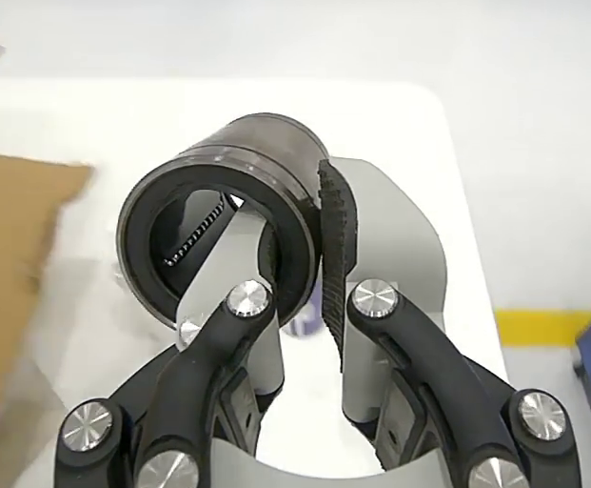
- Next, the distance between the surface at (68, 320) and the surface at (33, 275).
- Roughly 15.2 cm.
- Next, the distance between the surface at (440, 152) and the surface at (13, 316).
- Roughly 40.8 cm.
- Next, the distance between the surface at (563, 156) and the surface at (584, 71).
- Roughly 52.3 cm.
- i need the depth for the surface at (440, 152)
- Roughly 50.8 cm.
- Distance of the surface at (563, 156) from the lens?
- Estimated at 137.2 cm.
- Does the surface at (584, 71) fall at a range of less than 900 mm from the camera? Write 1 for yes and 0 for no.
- 0
